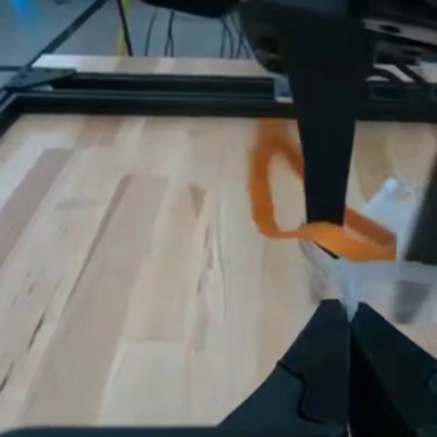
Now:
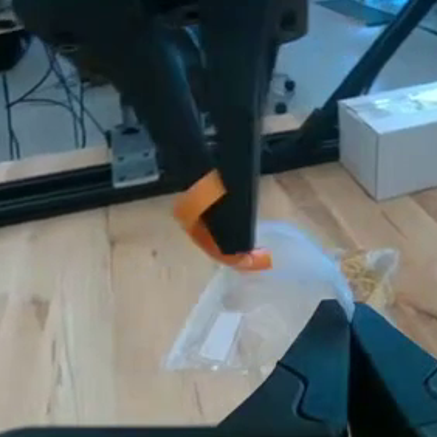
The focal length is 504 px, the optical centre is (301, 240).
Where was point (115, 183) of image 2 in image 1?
[277, 97]
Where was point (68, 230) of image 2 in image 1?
[226, 132]
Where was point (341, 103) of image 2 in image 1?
out of view
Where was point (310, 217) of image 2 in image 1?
out of view
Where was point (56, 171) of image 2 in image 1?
[219, 75]
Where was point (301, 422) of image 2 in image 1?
on the gripper
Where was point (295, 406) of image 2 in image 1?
on the gripper
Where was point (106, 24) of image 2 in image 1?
moved
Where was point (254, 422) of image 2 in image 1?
on the gripper
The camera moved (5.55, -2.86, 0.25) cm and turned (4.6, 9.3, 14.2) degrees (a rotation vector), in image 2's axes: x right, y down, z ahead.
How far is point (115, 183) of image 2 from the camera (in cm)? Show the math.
Same point in image 1: (277, 97)
Lens distortion: small
Corrected for the turn = (277, 97) rotated by (-4.6, -9.3, -14.2) degrees = (166, 157)
Shift in x = 166 - 115 = 51 px
Pixels from centre = 166 - 301 = -135 px
Depth = (focal length · move right - pixels from centre · move ahead) / shift = (504 · 5.55 - (-135) · 0.25) / 51 = (2797.2 - (-33.75)) / 51 = 2830.95 / 51 = 55.5 cm
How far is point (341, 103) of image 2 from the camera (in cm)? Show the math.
Same point in image 1: out of view, so can't triangulate
Depth ≈ 55.8 cm
